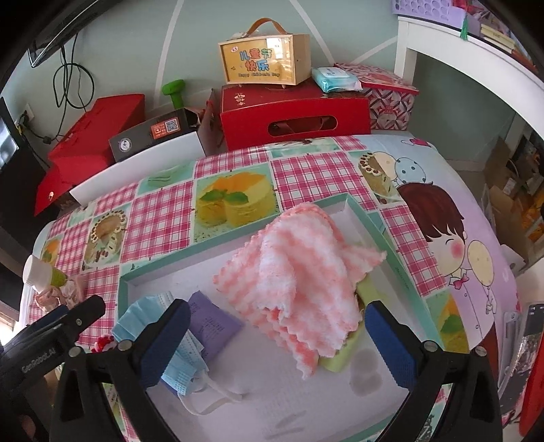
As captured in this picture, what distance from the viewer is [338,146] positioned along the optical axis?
321 mm

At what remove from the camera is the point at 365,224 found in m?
0.214

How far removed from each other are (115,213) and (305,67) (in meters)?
0.527

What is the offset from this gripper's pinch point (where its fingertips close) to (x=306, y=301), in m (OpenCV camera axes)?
(0.023, 0.013, 0.031)

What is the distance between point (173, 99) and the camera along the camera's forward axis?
46.4cm

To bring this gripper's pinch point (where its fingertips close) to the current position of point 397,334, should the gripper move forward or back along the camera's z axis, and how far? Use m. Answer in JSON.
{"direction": "back", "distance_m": 0.057}

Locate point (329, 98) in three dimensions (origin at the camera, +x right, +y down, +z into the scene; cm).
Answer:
(11.5, -30.3, 36.3)

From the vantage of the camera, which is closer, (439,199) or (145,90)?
(439,199)

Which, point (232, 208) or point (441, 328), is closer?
point (441, 328)

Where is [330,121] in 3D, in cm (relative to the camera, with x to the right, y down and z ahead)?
(12.0, -25.9, 39.5)

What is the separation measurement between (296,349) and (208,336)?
0.269 ft

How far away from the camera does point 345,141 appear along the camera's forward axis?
0.330 metres

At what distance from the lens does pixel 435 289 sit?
0.600ft

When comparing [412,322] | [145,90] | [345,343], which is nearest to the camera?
[345,343]

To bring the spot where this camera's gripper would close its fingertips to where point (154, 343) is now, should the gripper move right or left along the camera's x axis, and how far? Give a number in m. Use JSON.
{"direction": "left", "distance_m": 0.051}

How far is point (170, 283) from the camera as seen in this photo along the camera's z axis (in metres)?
0.220

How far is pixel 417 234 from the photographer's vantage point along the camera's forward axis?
0.223 meters

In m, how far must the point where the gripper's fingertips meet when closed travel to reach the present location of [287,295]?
0.024

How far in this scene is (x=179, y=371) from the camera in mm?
134

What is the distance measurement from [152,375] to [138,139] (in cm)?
42.9

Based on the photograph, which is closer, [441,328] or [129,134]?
[441,328]

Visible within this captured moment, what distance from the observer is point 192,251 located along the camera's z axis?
8.47 inches

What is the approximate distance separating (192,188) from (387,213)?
282 mm

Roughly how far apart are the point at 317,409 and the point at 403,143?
1.446 ft

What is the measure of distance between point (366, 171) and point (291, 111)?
0.212 m

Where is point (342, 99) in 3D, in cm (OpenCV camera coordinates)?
(14.6, -30.5, 36.3)

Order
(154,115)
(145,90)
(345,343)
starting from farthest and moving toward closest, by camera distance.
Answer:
(154,115) > (145,90) > (345,343)
